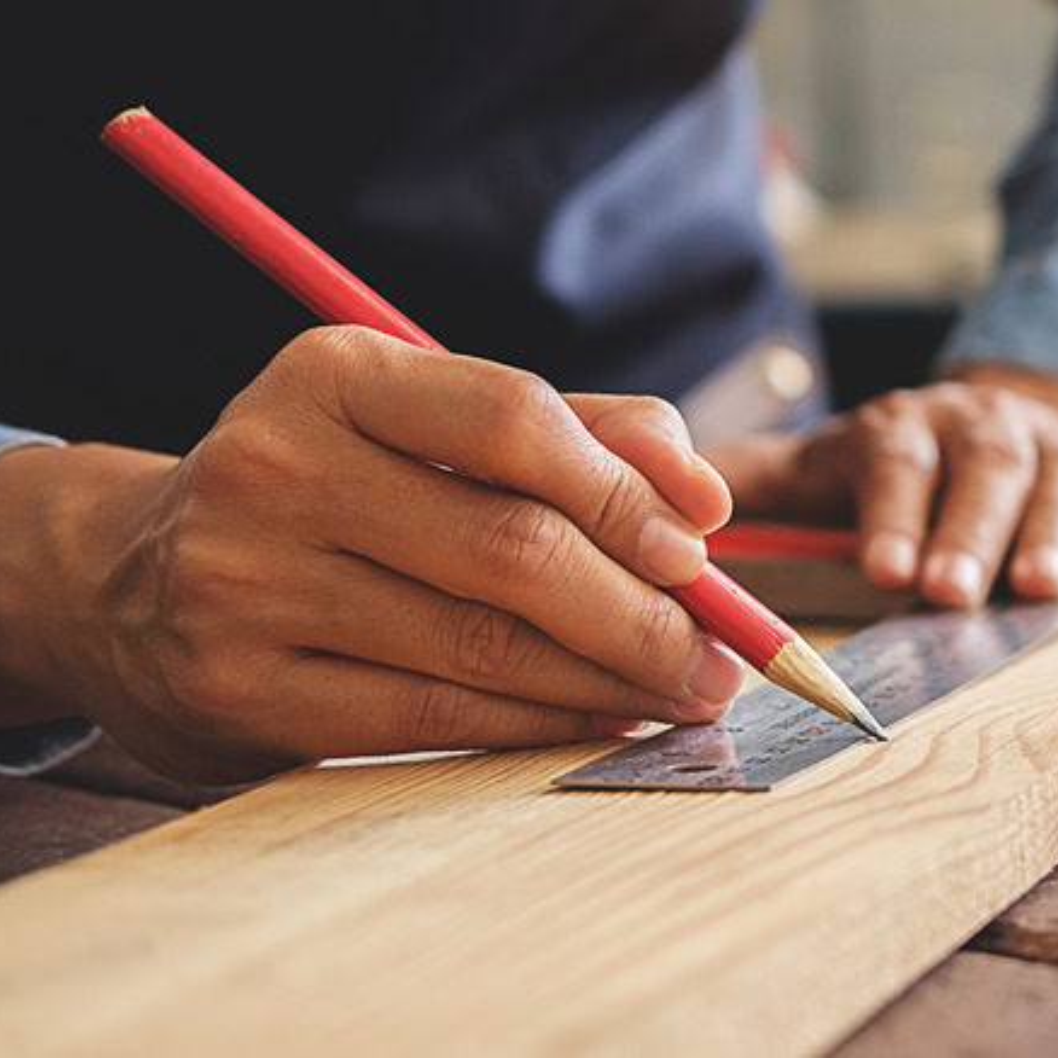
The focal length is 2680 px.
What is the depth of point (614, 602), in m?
0.460
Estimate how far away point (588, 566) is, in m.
0.459
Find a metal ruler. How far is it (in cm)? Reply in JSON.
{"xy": [817, 735], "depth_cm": 46.9}
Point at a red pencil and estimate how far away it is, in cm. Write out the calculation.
Pixel: (373, 310)
Edge pixels: (119, 114), (880, 737)
Apparent size = √((880 − 119)² + (737 − 114)²) = 983 px
True size ≈ 17.2 cm
Distance = focal length × true size / apparent size = 2680 × 17.2 / 983 = 46.9 cm
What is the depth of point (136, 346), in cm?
67.5
